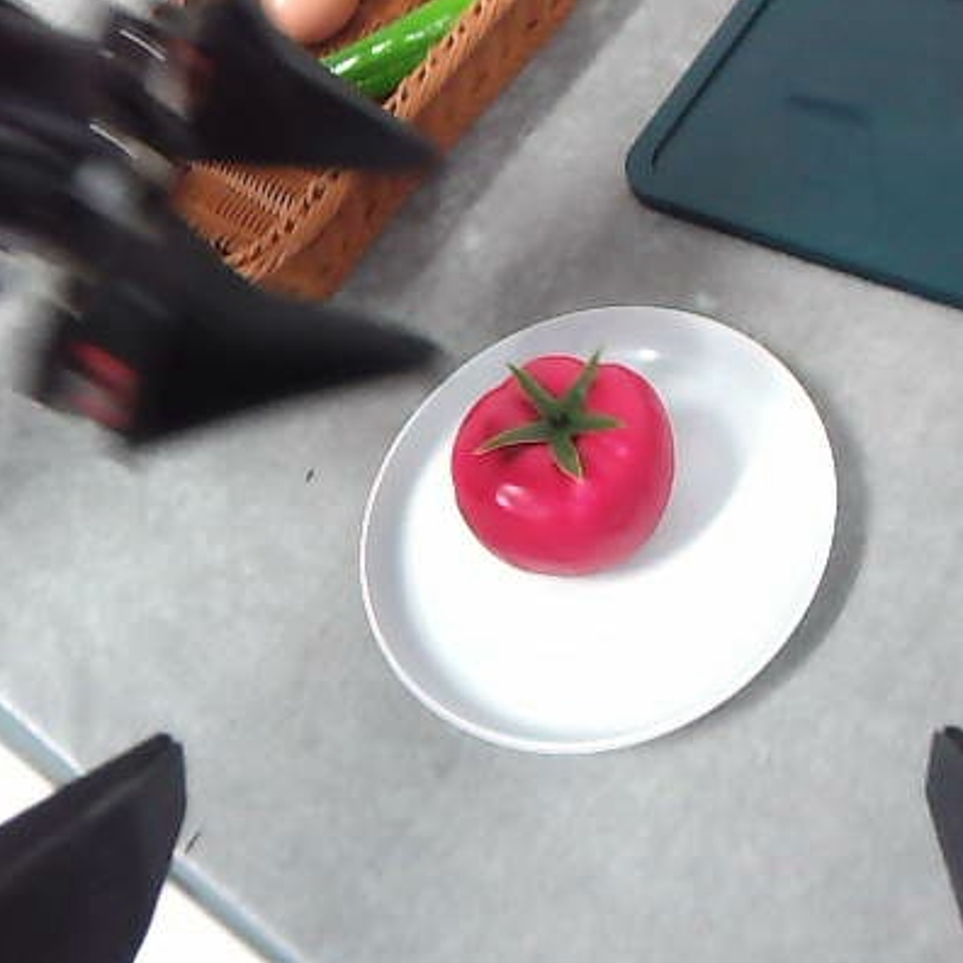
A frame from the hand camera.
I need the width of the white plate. 18.6 centimeters.
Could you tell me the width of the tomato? 7.7 centimeters.
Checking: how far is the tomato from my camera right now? 37.1 centimeters.
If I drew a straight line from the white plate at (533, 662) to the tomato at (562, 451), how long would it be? 8.7 centimeters.
